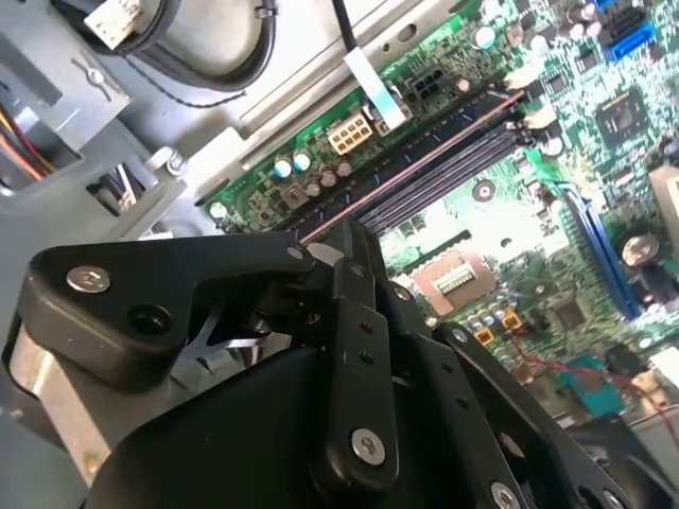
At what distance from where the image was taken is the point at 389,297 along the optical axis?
4.68 inches

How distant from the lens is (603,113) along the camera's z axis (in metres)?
0.20

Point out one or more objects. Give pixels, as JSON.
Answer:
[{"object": "ram", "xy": [424, 159]}]

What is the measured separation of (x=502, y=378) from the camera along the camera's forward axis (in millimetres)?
105

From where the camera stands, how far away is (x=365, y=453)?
2.40 inches

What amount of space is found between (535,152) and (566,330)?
0.390ft

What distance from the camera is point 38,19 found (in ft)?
0.45

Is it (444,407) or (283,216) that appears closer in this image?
(444,407)

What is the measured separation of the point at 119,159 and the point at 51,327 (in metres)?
0.14

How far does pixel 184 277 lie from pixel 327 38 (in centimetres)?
15.6

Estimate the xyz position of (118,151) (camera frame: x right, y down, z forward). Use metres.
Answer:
(-0.099, -0.046, 0.187)

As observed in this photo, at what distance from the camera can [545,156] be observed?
20.9cm

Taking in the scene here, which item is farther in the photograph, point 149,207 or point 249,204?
point 249,204

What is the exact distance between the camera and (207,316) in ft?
0.31

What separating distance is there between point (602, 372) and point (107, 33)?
32.1cm

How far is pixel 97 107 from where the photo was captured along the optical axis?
0.498 feet

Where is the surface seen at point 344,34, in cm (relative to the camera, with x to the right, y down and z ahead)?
(0.2, -9.1, 17.4)

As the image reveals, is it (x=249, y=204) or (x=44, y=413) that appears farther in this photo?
(x=249, y=204)
